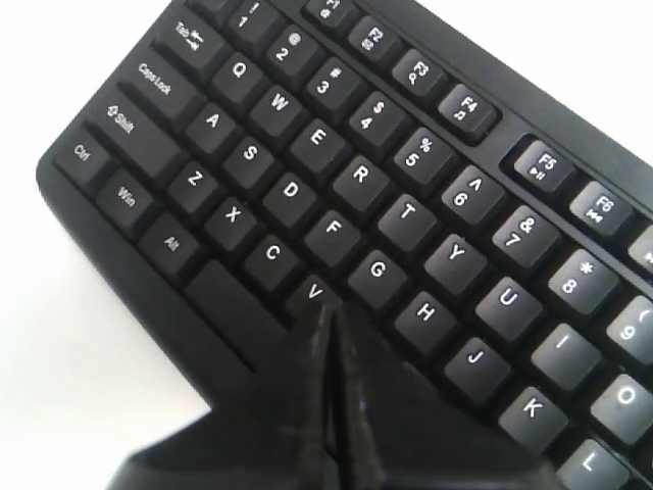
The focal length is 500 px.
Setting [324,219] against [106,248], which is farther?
[106,248]

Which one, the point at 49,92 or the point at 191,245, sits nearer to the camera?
the point at 191,245

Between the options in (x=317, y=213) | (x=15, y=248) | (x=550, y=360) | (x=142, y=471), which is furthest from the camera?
(x=15, y=248)

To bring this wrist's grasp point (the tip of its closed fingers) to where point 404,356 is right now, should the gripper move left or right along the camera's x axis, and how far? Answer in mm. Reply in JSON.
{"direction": "right", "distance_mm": 22}

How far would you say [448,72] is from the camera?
161mm

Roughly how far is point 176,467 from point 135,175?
144mm

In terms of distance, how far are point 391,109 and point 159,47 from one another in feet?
0.292

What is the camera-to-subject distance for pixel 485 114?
154 mm

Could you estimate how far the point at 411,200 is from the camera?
15.5 cm

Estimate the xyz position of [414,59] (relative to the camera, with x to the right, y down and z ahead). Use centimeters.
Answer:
(2.8, -5.2, 16.1)

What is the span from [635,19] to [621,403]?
127 millimetres

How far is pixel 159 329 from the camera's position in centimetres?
17.4

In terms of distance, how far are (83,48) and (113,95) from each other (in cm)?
4.3

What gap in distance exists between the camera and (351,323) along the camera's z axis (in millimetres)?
103

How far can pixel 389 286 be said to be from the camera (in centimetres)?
15.3

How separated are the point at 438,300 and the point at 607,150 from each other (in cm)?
6.6

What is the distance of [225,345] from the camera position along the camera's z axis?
16.6cm

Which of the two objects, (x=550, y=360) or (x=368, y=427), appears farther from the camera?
(x=550, y=360)

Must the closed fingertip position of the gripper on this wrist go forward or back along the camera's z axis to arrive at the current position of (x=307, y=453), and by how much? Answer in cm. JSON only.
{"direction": "back", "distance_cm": 6.4}

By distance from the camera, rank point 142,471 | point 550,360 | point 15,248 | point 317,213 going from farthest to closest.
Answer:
1. point 15,248
2. point 317,213
3. point 550,360
4. point 142,471

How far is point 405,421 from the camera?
67mm

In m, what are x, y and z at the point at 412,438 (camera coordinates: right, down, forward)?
(0.010, 0.026, 0.062)

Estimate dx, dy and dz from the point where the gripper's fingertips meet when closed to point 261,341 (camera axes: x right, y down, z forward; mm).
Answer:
(-22, 4, 41)

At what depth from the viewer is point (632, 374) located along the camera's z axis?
138mm

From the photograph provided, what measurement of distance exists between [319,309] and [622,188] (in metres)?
0.098

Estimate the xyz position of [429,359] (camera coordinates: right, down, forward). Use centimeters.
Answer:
(3.0, 4.0, 14.9)

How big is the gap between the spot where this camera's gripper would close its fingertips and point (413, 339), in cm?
3.8
